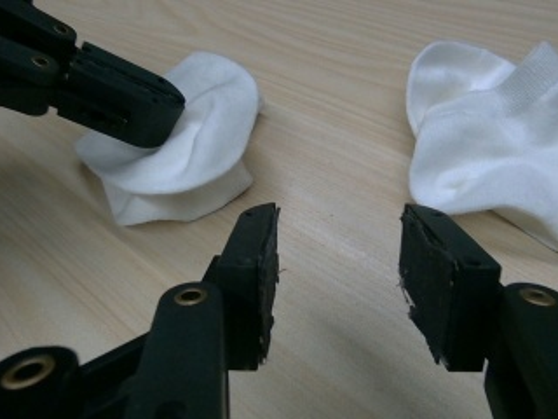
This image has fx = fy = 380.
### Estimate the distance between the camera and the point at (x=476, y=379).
0.119 meters.

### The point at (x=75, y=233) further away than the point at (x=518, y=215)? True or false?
True.

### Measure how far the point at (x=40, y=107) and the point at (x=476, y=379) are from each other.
0.170 meters.

